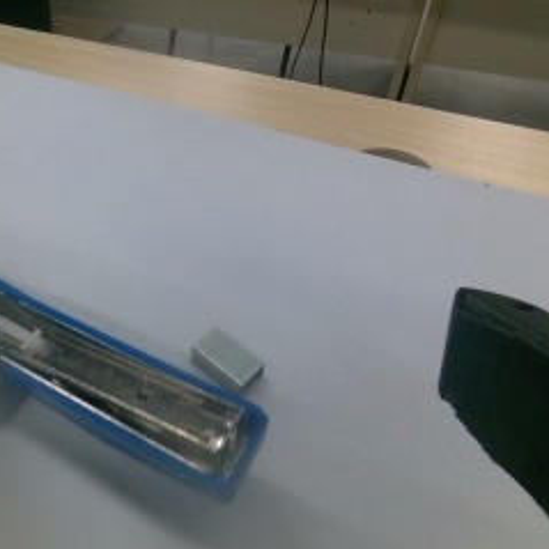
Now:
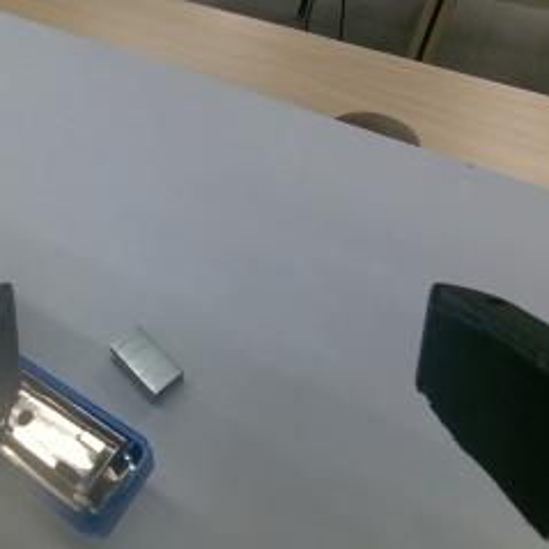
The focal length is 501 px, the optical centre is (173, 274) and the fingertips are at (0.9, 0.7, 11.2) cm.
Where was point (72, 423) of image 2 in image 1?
[189, 399]
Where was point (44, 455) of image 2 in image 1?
[168, 428]
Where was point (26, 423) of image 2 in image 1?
[143, 401]
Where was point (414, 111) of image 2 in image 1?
[417, 144]
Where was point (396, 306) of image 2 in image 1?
[437, 306]
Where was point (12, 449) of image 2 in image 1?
[134, 425]
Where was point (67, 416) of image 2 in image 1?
[184, 393]
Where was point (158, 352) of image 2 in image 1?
[238, 350]
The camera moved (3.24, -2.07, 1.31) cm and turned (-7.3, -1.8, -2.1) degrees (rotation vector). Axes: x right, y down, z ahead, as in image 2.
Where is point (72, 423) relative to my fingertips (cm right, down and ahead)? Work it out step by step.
In image 1: (189, 399)
Lens distortion: small
Without the rotation = (189, 399) rotated by (7.3, 1.8, 2.1) degrees = (201, 334)
Disparity in x = 201 - 72 = 129 px
Pixels from centre = 201 - 173 = 28 px
Depth = (focal length × move right - pixels from centre × move ahead) / disparity = (501 × 3.24 - 28 × 1.31) / 129 = (1623.24 - 36.68) / 129 = 1586.56 / 129 = 12.3 cm
Right of the camera = (x - centre x) × depth / focal length = (72 - 173) × 12.3 / 501 = -2.5 cm
Down from the camera = (y - centre y) × depth / focal length = (423 - 274) × 12.3 / 501 = 3.7 cm
From the fingertips = (right, down, depth) - fingertips = (-2.5, 3.7, 12.3) - (0.9, 0.7, 11.2) = (-3.4, 3.0, 1.1) cm
Between the fingers? no
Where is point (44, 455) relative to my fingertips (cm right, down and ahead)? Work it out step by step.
In image 1: (168, 428)
Lens distortion: small
Without the rotation = (168, 428) rotated by (7.3, 1.8, 2.1) degrees = (179, 360)
Disparity in x = 179 - 44 = 135 px
Pixels from centre = 179 - 173 = 6 px
Depth = (focal length × move right - pixels from centre × move ahead) / disparity = (501 × 3.24 - 6 × 1.31) / 135 = (1623.24 - 7.86) / 135 = 1615.38 / 135 = 12.0 cm
Right of the camera = (x - centre x) × depth / focal length = (44 - 173) × 12.0 / 501 = -3.1 cm
Down from the camera = (y - centre y) × depth / focal length = (455 - 274) × 12.0 / 501 = 4.3 cm
From the fingertips = (right, down, depth) - fingertips = (-3.1, 4.3, 12.0) - (0.9, 0.7, 11.2) = (-4.0, 3.6, 0.8) cm
Between the fingers? no
